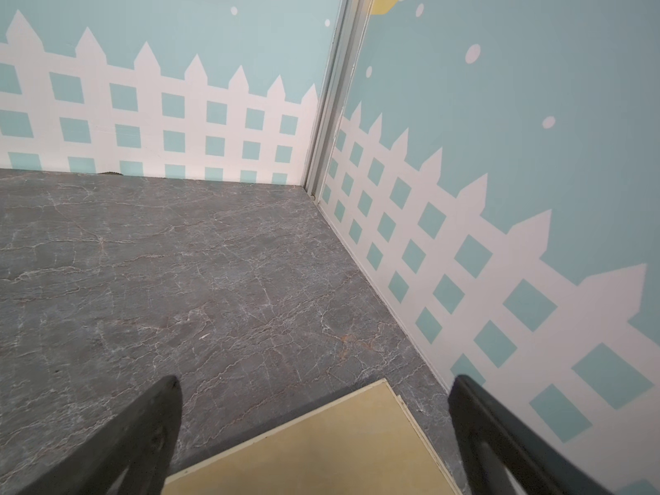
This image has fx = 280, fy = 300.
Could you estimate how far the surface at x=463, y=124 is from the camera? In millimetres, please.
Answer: 292 mm
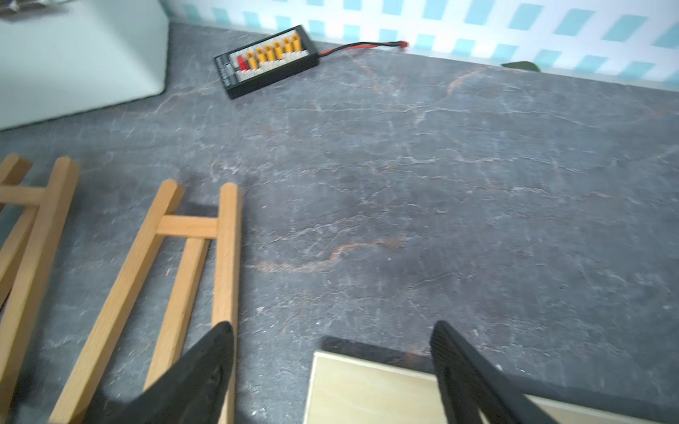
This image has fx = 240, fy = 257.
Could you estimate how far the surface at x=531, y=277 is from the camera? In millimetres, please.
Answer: 249 mm
